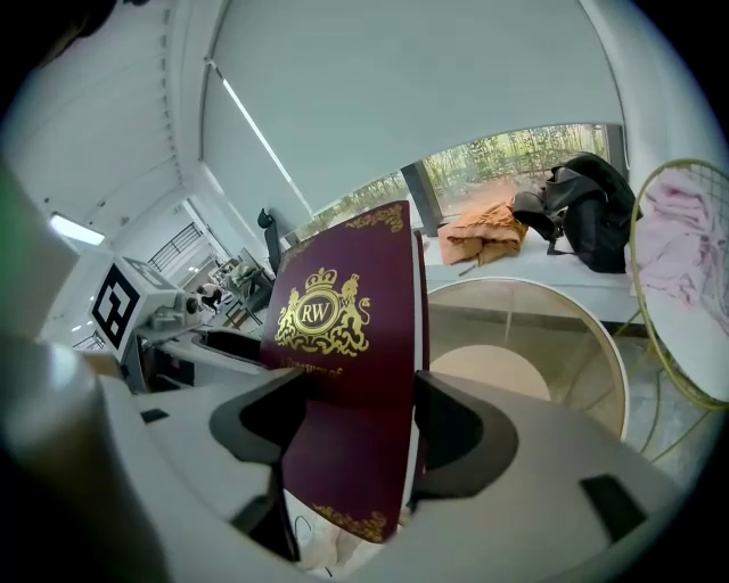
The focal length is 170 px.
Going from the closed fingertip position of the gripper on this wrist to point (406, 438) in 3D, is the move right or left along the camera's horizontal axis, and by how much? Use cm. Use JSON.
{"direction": "right", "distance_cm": 3.1}

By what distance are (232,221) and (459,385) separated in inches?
128.22

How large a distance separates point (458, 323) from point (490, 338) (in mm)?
137

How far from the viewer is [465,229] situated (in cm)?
61.6

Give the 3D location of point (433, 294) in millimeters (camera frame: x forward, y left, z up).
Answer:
(525, -229, -18)

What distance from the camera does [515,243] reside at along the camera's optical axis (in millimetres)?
457

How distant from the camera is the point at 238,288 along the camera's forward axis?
8.062 ft

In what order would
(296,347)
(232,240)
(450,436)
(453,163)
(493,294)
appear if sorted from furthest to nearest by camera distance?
(232,240) → (453,163) → (493,294) → (296,347) → (450,436)

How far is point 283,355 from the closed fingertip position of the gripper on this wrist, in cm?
5.6

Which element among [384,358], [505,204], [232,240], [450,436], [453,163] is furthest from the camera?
[232,240]

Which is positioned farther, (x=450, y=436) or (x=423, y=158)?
(x=423, y=158)

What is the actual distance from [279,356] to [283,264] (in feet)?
0.270

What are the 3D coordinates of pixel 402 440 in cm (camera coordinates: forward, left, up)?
(7.6, -2.3, -8.4)

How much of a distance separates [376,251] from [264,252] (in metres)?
3.101

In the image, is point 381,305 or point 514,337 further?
point 514,337

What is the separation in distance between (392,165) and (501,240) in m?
0.571

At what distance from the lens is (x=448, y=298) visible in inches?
20.42

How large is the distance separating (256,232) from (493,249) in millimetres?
2864

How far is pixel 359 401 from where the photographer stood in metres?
0.093

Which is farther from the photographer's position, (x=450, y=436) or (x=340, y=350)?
(x=340, y=350)

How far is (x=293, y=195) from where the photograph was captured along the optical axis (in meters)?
1.256

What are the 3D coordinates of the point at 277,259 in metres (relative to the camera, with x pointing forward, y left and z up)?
(1.630, 0.851, 0.299)

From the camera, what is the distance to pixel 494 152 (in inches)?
21.23

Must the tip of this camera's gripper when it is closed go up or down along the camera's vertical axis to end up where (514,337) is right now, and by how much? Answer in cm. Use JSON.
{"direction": "down", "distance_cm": 11.5}

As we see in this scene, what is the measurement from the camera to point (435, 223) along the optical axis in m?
0.846

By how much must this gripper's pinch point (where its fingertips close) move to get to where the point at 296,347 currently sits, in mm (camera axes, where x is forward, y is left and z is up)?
(11, 40, 10)

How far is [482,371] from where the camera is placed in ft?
1.535
